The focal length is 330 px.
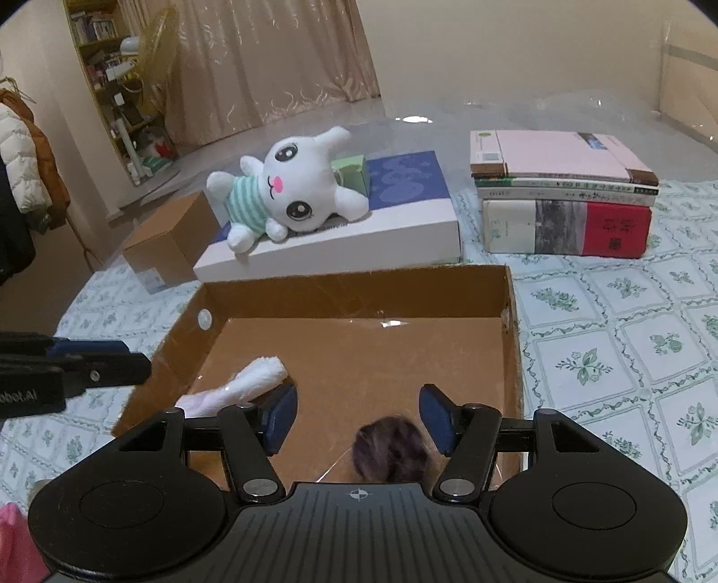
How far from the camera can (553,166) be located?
308 mm

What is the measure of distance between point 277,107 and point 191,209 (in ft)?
4.943

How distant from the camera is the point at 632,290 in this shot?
276 mm

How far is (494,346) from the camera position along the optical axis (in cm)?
28.5

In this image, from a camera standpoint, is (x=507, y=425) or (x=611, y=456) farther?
(x=507, y=425)

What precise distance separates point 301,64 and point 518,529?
2.033m

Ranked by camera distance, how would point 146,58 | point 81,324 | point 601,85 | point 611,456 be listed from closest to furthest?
1. point 611,456
2. point 81,324
3. point 601,85
4. point 146,58

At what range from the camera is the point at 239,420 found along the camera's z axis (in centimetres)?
8.4

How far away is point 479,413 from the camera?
0.089 m

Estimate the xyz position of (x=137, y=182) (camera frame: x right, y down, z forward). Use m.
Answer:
(-1.231, -0.719, 1.492)

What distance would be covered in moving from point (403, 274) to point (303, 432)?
0.164 m

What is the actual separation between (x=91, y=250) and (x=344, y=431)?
5.618ft

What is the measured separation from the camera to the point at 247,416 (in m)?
0.089

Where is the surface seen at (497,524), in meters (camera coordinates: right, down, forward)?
(0.024, 0.037, 0.045)

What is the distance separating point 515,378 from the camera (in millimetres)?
194

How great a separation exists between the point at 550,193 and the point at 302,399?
0.339 m

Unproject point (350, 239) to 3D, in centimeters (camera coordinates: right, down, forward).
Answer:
(-0.8, -8.2, 37.9)

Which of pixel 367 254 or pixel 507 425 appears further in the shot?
pixel 367 254

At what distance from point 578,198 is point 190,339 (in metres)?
0.466

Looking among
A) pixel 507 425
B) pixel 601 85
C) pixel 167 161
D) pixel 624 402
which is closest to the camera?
pixel 507 425

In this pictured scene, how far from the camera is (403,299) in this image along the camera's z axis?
0.320 meters

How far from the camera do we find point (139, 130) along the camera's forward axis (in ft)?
4.903

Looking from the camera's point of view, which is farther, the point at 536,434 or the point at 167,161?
the point at 167,161
